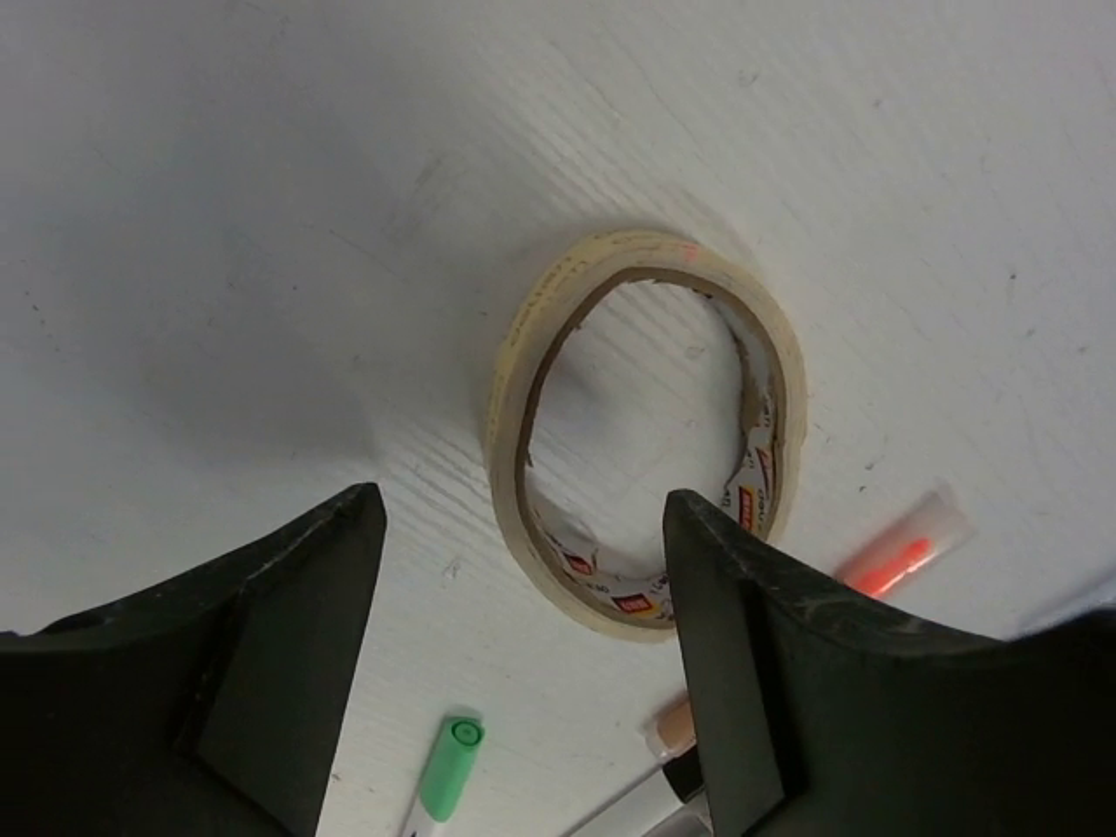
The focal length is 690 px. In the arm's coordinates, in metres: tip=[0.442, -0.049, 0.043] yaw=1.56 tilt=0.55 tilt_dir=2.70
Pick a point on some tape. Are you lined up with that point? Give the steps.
Tape: pixel (560, 557)
Spot straight below the gripper: (515, 491)
Offset right in the image ≈ 0.012 m
Offset up in the image ≈ -0.025 m
Image right, in the arm's axes = (cos(yaw), sin(yaw)) = (cos(1.56), sin(1.56)) = (0.011, 1.000)
Image up, in the arm's axes = (-sin(yaw), cos(yaw)) = (-1.000, 0.011)
Move = offset right × image right + offset up × image up = 0.012 × (0.011, 1.000) + (-0.025) × (-1.000, 0.011) = (0.025, 0.012) m
Target = tip + move = (0.442, -0.049) + (0.025, 0.012) = (0.467, -0.037) m
Distance to move = √(0.025² + 0.012²) = 0.028 m
Lined up (within 0.02 m)? 0.028 ≥ 0.02, so no
